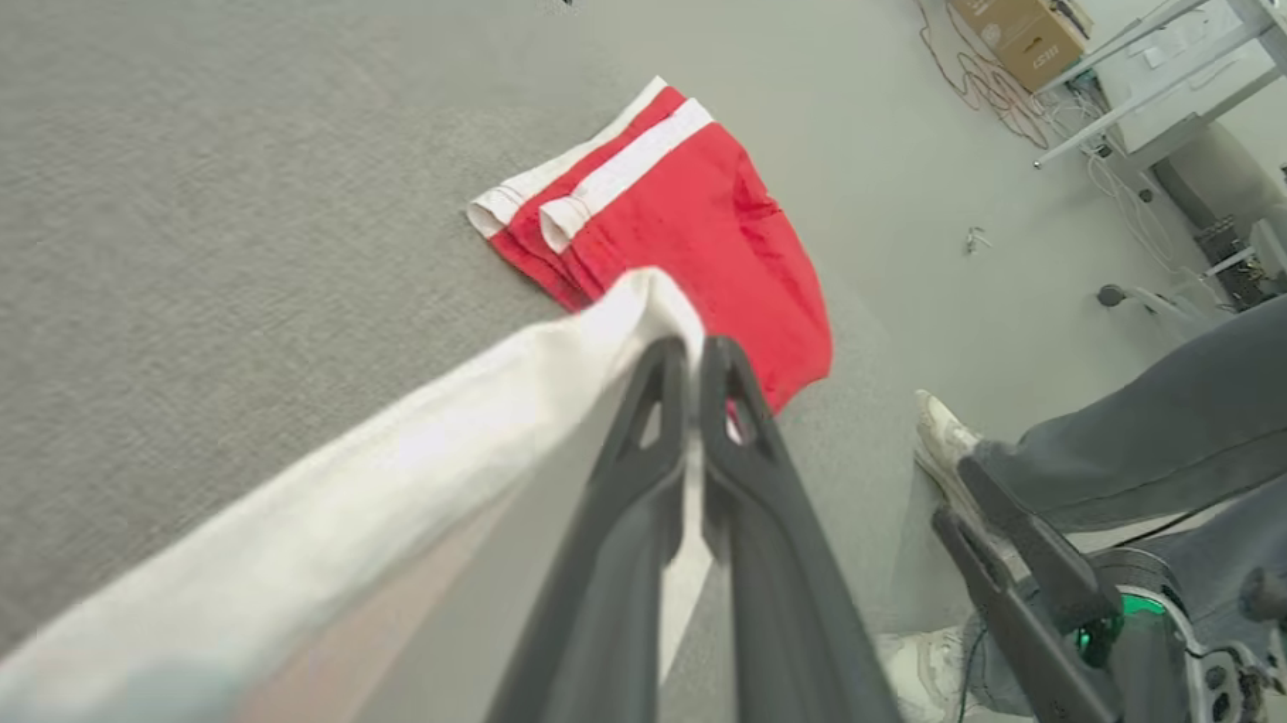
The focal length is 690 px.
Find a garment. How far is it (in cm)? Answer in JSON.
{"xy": [649, 200], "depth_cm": 31.6}
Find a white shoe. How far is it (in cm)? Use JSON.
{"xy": [919, 657], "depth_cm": 74.8}
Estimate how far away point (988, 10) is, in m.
2.530
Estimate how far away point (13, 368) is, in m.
0.184
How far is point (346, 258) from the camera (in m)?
0.256
